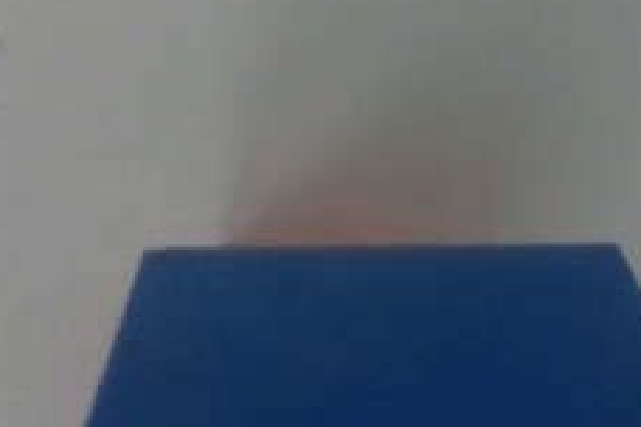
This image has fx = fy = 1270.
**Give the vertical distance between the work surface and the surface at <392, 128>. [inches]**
0.0

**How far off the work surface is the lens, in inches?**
10.5

